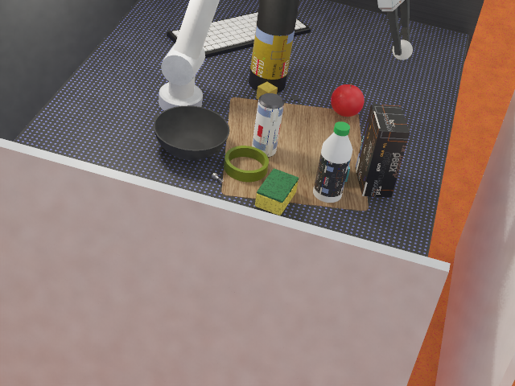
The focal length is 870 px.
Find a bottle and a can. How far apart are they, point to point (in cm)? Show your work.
Bottle: at (333, 165), depth ≈ 168.7 cm
Can: at (268, 123), depth ≈ 177.4 cm
Difference across the image ≈ 15.4 cm
Depth difference = 177.4 - 168.7 = 8.7 cm
Distance = sqrt(difference across the image^2 + depth difference^2) = sqrt(15.4^2 + 8.7^2) = 17.7 cm
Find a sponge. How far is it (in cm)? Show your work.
Position in the image: (276, 191)
Opposite edges: (261, 186), (292, 197)
Size in pixels = sqrt((292 - 261)^2 + (197 - 186)^2) = 33 px
Real size ≈ 6.6 cm
Distance = focal length * real size / size in pixels = 870 * 6.6 / 33 = 174.0 cm
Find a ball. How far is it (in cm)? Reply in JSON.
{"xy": [405, 50], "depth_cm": 170.4}
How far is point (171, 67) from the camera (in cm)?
184.7
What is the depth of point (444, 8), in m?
2.351
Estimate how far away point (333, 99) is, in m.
1.963
